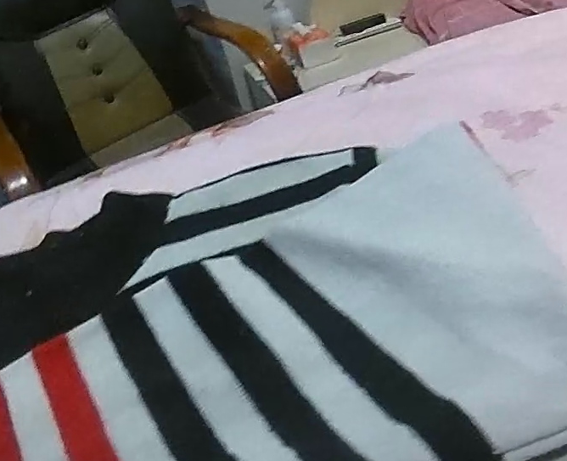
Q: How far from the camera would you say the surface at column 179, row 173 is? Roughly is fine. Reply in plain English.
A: It's 445 mm away.
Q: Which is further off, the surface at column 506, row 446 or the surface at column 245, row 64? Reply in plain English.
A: The more distant is the surface at column 245, row 64.
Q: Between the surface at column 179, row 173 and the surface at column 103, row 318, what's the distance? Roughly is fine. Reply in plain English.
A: Roughly 156 mm.
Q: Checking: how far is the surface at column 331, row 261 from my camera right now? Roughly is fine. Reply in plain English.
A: That's 312 mm.
